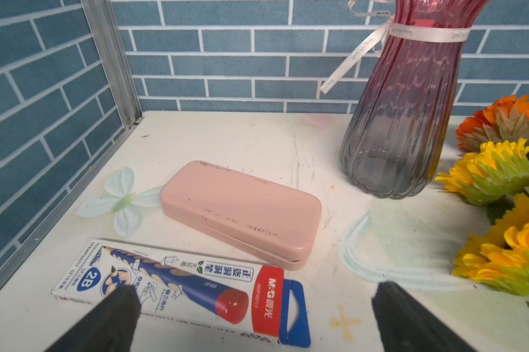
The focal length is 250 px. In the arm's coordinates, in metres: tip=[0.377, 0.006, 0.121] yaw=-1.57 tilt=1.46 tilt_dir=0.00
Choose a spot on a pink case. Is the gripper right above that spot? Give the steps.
Pink case: at (262, 216)
Going straight down, the gripper lands: below the image
Offset right in the image ≈ 0.006 m
Offset up in the image ≈ 0.109 m
Image right, in the arm's axes = (cos(yaw), sin(yaw)) = (cos(-1.57), sin(-1.57)) = (0.001, -1.000)
Image up, in the arm's axes = (-sin(yaw), cos(yaw)) = (1.000, 0.001)
Move = offset right × image right + offset up × image up = 0.006 × (0.001, -1.000) + 0.109 × (1.000, 0.001) = (0.109, -0.006) m
New position = tip + move = (0.377, 0.006) + (0.109, -0.006) = (0.486, 0.000) m
Length of the move = √(0.109² + (-0.006)²) = 0.109 m
Lined up (within 0.02 m)? 0.109 ≥ 0.02, so no
